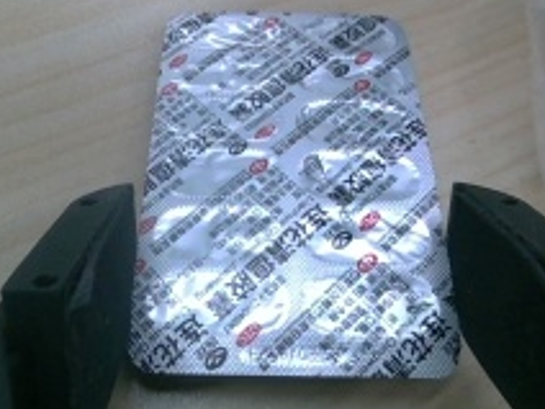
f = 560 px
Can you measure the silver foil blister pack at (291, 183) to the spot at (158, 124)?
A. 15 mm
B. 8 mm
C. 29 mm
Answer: C. 29 mm
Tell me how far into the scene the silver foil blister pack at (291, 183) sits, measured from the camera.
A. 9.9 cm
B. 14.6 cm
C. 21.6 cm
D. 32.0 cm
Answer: A. 9.9 cm
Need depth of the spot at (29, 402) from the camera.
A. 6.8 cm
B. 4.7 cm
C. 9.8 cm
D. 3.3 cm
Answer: A. 6.8 cm
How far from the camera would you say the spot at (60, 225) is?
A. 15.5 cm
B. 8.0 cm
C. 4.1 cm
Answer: B. 8.0 cm
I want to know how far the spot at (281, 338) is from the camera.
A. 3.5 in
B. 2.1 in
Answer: A. 3.5 in
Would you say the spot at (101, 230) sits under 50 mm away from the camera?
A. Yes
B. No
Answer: B. No
